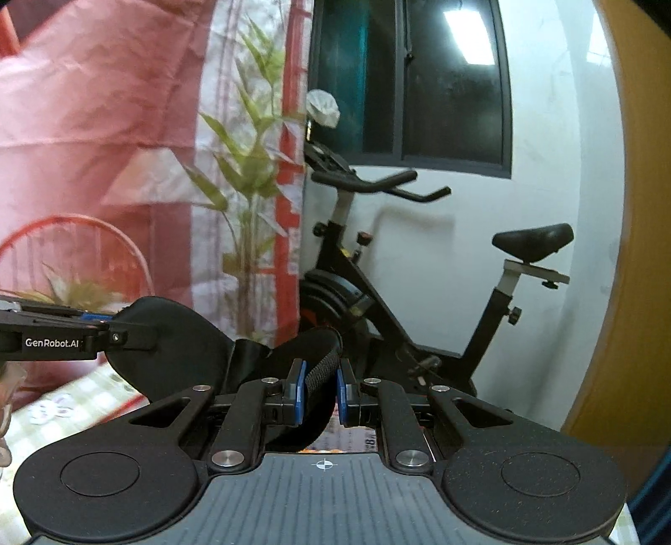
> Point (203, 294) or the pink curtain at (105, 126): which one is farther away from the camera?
point (203, 294)
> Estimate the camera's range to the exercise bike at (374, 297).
Roughly 101.0 cm from the viewpoint.
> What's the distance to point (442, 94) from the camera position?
It's roughly 107.9 cm from the lens.
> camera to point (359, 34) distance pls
Somewhere near 123.8 cm.
